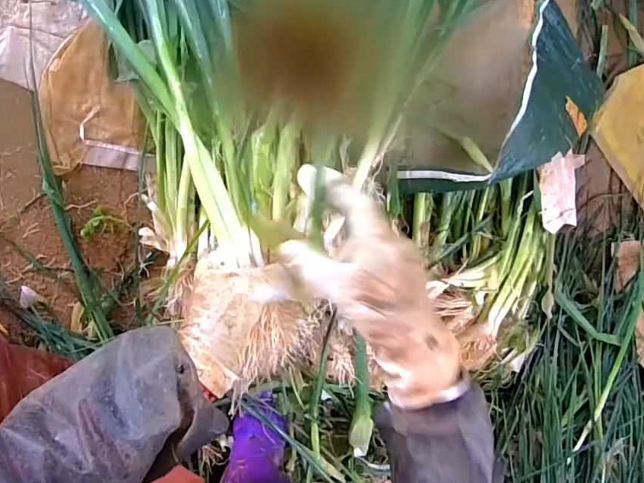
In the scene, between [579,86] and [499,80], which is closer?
[499,80]

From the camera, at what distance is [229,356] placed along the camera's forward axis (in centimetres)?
32.9

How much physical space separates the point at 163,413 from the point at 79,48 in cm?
49.2

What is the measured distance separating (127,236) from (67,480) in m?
0.388

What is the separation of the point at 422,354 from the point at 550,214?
32.8 cm

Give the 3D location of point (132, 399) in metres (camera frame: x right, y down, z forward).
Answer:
(-0.128, 0.106, 0.285)

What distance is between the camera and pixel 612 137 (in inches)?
30.03

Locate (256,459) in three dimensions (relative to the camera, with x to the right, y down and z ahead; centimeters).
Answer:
(-8.0, 27.0, 53.2)

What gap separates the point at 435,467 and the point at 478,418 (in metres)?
0.052

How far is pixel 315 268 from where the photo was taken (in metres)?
0.331

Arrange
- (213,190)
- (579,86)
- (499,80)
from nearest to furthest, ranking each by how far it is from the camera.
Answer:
(213,190), (499,80), (579,86)

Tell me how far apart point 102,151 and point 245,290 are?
357 mm

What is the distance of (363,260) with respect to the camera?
1.036 ft

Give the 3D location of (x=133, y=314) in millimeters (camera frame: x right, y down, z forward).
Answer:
(-245, 93, 567)

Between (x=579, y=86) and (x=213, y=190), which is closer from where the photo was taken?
(x=213, y=190)

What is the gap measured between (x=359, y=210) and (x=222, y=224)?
0.366ft

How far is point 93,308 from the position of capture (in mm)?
564

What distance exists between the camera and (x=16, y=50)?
0.507 metres

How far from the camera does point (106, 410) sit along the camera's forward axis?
27.7 cm

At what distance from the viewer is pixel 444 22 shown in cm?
49.5

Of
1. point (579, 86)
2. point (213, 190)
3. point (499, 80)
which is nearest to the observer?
point (213, 190)

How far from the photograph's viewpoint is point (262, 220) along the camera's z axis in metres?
0.384
